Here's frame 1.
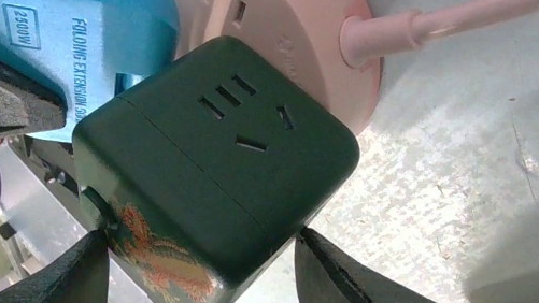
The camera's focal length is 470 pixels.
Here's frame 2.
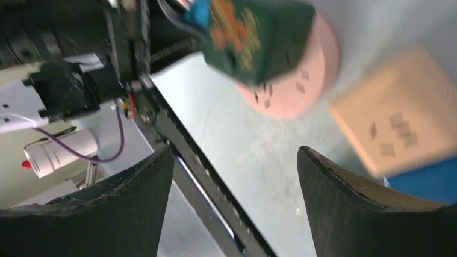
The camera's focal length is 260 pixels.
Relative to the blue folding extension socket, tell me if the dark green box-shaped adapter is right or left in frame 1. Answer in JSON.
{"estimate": "right"}
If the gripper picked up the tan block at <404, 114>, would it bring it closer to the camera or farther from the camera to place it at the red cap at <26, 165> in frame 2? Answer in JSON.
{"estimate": "farther"}
